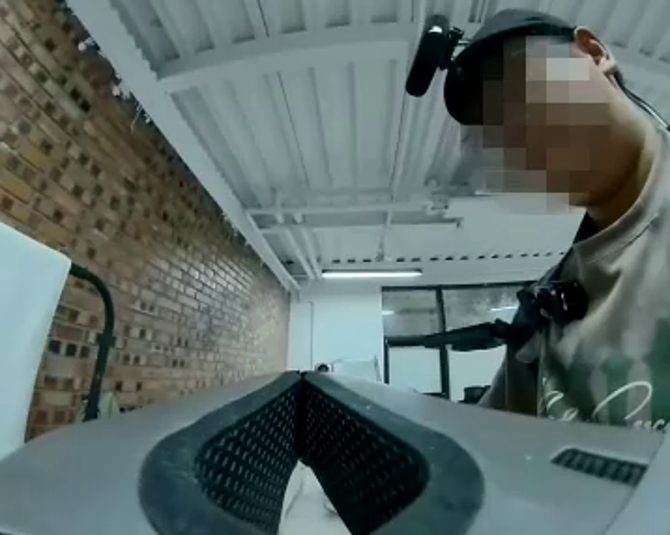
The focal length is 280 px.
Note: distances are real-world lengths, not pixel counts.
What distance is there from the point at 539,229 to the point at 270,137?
357.0 centimetres

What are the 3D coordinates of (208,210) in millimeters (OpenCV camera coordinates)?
(-859, -383, 1767)

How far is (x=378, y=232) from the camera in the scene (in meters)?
3.23

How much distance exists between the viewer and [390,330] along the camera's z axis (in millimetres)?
4262

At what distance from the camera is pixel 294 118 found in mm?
1719

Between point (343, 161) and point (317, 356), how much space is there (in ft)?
9.18

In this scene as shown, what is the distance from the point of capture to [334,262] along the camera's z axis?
4.30 metres

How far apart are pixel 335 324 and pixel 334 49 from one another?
353.2 centimetres

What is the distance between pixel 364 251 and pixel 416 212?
4.701 feet

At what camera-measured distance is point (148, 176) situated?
1.14m

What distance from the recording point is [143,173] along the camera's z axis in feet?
3.59

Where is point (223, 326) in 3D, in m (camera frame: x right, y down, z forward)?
(-0.831, 0.461, 2.020)

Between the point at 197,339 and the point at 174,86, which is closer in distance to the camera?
the point at 174,86

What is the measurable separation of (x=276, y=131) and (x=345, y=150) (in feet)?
1.80

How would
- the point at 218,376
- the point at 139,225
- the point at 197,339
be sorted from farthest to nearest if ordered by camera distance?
the point at 218,376, the point at 197,339, the point at 139,225

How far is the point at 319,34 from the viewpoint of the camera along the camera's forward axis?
1120 millimetres

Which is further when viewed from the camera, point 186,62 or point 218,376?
point 218,376

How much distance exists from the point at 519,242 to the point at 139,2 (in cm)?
474.9

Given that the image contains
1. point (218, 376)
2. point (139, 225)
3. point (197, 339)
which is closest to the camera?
point (139, 225)

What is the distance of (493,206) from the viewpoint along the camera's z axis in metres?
2.19

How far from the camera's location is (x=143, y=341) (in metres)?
1.14

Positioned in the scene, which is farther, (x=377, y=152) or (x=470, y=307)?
(x=470, y=307)

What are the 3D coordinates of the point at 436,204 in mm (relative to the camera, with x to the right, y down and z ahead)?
(818, -485, 2172)
